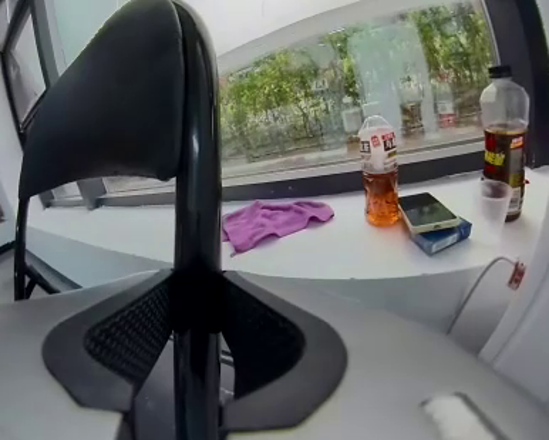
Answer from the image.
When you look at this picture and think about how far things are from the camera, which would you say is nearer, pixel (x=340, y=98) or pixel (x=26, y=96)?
Pixel (x=340, y=98)
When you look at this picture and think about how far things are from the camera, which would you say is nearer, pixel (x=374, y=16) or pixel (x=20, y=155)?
Pixel (x=374, y=16)
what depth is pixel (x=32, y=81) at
64.9 centimeters
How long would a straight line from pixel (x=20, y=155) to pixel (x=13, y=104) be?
42.6 centimeters
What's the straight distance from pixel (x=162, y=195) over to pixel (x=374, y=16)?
80.2 centimeters
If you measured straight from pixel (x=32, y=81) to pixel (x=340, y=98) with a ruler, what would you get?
191.9 centimeters
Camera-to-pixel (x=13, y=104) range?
65.0 centimeters
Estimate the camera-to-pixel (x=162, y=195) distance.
68.0 centimeters
